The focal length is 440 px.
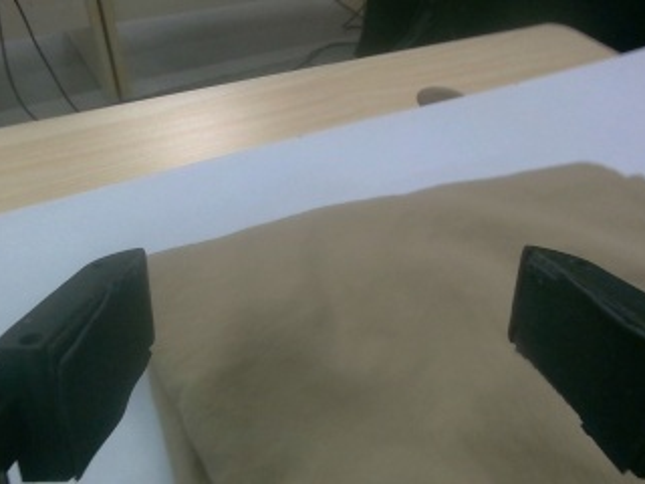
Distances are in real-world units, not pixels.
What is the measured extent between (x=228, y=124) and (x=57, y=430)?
0.270 meters

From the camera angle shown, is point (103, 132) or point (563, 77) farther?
point (563, 77)

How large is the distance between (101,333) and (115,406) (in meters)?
0.015

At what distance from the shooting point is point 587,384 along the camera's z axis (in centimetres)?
7.7

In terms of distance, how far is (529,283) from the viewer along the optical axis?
90mm

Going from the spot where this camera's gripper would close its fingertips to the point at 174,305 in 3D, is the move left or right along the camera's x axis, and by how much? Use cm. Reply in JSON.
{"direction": "left", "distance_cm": 5.5}

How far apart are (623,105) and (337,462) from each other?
370 millimetres

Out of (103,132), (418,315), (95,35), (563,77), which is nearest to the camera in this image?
(418,315)

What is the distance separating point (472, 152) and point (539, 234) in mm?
102

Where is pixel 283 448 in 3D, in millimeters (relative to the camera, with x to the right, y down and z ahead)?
(-13, 65, 137)

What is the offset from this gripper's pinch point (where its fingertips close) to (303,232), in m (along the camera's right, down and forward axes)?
(-0.010, -0.011, 0.081)

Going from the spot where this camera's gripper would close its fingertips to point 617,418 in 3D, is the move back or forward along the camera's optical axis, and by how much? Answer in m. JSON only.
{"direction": "back", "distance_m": 0.043}

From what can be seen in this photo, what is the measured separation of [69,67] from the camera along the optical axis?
138.2cm

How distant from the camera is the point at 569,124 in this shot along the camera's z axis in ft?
1.098

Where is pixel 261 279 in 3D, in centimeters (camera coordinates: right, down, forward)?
(-2.4, 1.5, 17.0)

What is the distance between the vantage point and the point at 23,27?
1.022 metres

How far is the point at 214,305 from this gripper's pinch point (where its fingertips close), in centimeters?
6.0

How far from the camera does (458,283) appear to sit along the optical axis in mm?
186

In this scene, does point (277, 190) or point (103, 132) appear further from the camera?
point (103, 132)

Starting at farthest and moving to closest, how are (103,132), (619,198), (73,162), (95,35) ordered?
(95,35), (103,132), (73,162), (619,198)

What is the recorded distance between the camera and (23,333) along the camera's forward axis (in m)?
0.061

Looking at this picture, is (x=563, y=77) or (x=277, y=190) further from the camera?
(x=563, y=77)

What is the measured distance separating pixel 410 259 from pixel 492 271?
0.036 meters

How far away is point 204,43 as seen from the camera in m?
1.611

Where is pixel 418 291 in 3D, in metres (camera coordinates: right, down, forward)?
(0.039, 0.020, 0.182)

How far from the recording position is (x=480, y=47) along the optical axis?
1.451ft

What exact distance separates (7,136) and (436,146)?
0.914 feet
